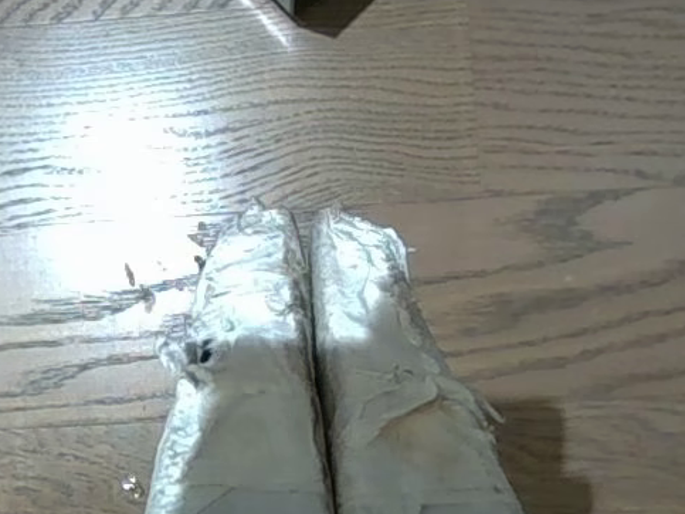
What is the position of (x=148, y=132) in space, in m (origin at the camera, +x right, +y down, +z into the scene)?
(-0.125, -0.079, 0.575)

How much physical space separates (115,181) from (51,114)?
0.060 m

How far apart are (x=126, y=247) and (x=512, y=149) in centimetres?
24.8

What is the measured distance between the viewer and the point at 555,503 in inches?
22.53

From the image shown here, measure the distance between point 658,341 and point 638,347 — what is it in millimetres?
12

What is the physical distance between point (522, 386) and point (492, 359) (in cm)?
2.4

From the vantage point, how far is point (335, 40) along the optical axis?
58.7 cm

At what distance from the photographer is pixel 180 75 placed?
1.902 ft

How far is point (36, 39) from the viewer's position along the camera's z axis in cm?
57.5

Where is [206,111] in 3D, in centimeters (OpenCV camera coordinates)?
(-8.8, -9.2, 57.9)

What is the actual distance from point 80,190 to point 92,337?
93 millimetres

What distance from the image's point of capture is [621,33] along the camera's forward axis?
0.596 meters

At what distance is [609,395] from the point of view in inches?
22.74

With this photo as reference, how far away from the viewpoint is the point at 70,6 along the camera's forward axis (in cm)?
57.8

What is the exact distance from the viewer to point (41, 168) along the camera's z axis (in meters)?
0.569

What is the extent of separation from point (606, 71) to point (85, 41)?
0.327 meters

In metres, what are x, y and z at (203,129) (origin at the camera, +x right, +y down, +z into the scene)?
(-0.090, -0.081, 0.578)

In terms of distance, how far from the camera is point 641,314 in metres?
0.582
